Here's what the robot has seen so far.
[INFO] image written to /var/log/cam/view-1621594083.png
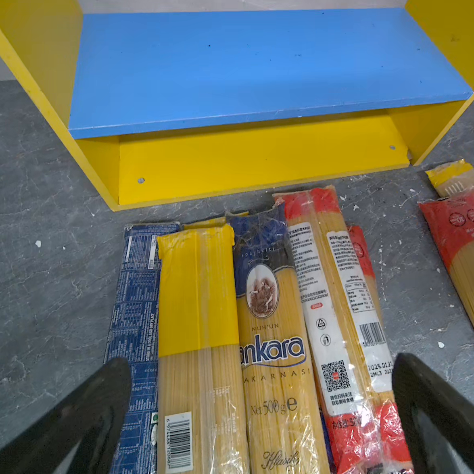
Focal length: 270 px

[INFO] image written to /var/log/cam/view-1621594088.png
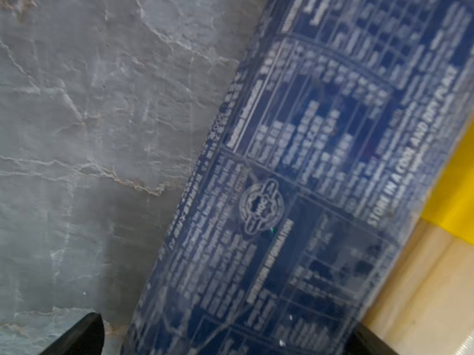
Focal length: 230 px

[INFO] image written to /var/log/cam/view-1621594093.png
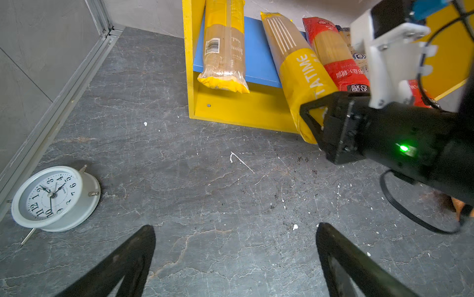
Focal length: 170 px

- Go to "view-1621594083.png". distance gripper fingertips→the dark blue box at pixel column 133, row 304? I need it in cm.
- The dark blue box at pixel column 133, row 304 is located 24.8cm from the end effector's fingertips.
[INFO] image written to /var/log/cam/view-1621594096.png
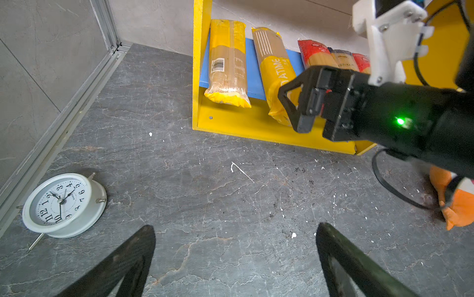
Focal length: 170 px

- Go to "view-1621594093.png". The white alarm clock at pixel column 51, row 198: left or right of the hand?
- Compared with the jaws, the white alarm clock at pixel column 51, row 198 is off to the left.
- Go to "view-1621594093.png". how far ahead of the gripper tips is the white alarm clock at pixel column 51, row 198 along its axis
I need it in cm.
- Moving straight along its axis, the tool tip reaches the level of the white alarm clock at pixel column 51, row 198 after 12.1cm.
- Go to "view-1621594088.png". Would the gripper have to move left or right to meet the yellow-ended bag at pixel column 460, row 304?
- The side of the gripper that the yellow-ended bag at pixel column 460, row 304 is on is the right.
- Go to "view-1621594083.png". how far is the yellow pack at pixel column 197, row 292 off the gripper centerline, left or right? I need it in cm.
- The lateral move that lines the hand up with the yellow pack at pixel column 197, row 292 is 6.7cm left.
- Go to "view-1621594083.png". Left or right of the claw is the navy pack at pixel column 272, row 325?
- For alignment with the navy pack at pixel column 272, row 325, the direction of travel is right.
